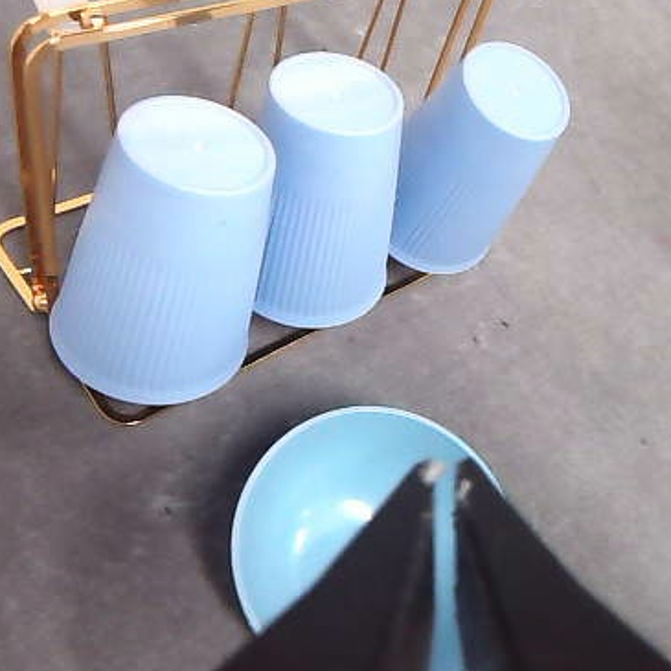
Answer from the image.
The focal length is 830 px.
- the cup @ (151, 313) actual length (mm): 126
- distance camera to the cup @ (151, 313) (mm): 317
